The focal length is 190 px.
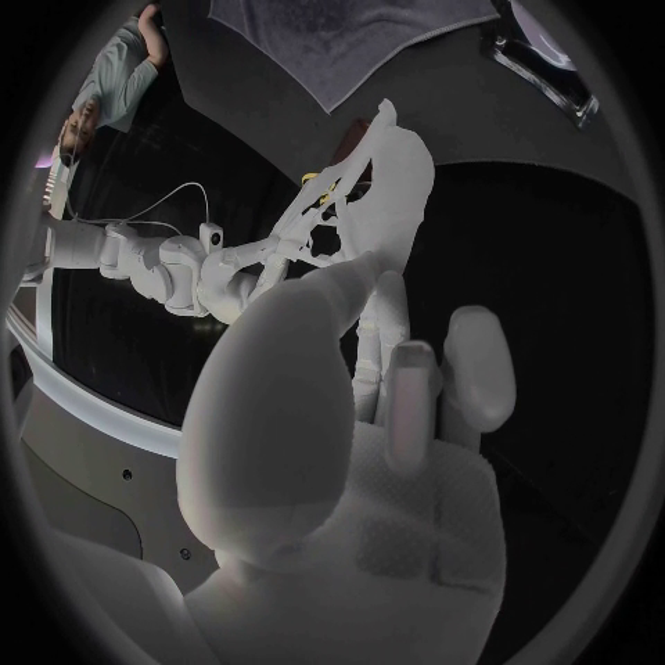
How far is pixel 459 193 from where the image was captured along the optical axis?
0.236m

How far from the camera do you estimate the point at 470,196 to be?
222 millimetres

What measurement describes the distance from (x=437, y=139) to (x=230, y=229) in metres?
0.975

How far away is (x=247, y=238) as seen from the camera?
92.1cm

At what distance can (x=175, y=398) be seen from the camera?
1005 mm

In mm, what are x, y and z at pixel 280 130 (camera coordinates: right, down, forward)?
(-140, -424, 370)

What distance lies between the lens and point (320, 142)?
35.5cm

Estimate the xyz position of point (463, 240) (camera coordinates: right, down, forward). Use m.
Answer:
(0.212, -0.123, 0.251)

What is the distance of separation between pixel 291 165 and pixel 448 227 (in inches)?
19.99

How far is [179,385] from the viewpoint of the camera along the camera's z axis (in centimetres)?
99.6

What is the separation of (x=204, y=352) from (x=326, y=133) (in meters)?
1.160

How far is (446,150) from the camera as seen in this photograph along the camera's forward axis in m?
0.210

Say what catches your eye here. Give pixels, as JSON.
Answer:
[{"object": "mask", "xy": [353, 194]}]

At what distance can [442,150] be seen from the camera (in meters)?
0.215
